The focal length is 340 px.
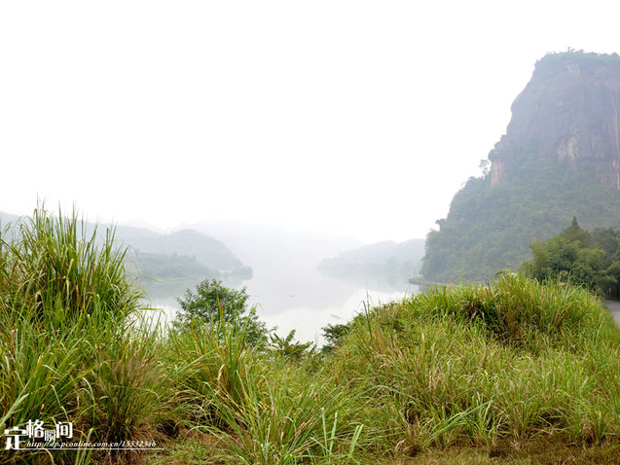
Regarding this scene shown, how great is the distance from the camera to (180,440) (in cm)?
214

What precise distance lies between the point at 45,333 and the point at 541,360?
400 centimetres

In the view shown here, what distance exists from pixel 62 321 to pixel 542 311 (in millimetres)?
5211

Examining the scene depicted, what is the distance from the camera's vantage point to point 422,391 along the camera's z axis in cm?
262

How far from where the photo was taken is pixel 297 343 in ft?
25.7

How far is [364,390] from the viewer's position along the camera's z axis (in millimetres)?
3002

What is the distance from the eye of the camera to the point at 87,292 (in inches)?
108

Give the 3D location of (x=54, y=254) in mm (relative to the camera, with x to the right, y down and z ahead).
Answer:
(-2009, 175, 2796)

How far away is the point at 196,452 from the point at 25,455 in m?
0.77

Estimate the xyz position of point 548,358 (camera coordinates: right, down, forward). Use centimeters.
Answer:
(234, 124, 326)

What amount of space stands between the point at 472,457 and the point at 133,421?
1.99m

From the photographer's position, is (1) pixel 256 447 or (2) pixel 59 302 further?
(2) pixel 59 302

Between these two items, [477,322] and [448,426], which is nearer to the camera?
[448,426]

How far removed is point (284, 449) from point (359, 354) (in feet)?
6.33

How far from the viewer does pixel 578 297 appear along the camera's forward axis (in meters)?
5.17

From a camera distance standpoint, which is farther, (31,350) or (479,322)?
(479,322)

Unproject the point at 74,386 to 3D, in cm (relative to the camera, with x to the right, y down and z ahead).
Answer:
(-129, 85, 194)

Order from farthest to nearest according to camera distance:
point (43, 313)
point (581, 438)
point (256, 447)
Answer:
1. point (43, 313)
2. point (581, 438)
3. point (256, 447)

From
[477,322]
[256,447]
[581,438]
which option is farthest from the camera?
[477,322]

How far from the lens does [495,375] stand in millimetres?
2706

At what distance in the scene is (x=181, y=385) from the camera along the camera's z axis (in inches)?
92.0

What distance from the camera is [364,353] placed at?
3.45m

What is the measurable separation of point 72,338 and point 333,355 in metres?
3.03
